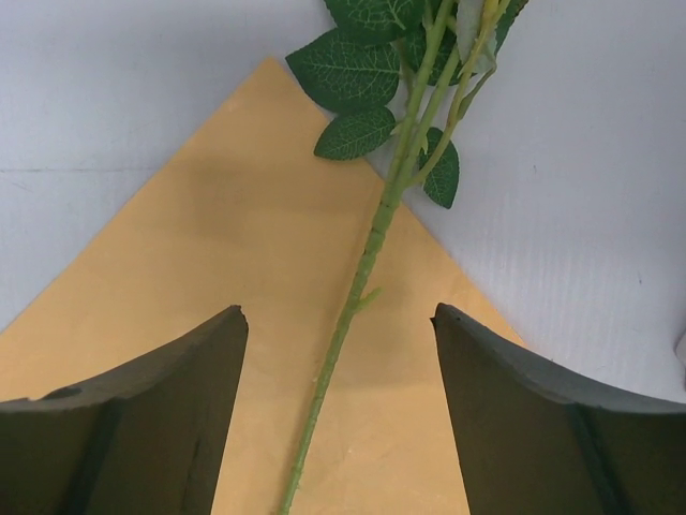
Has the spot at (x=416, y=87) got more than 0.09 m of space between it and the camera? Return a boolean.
True

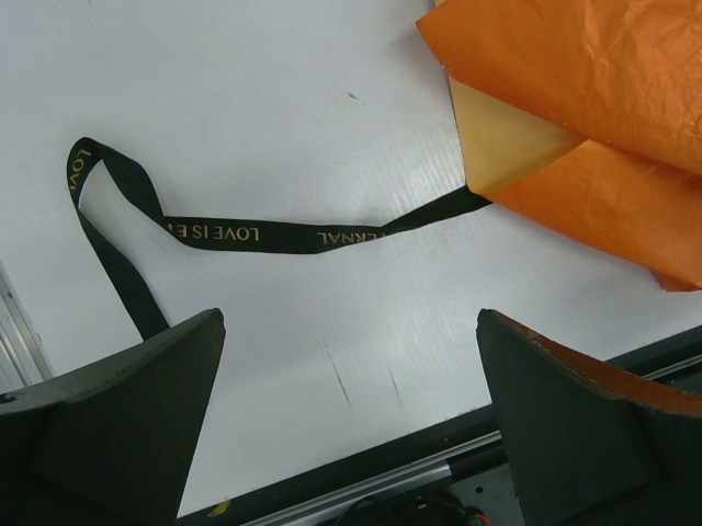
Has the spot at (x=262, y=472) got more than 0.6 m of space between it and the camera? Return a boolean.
False

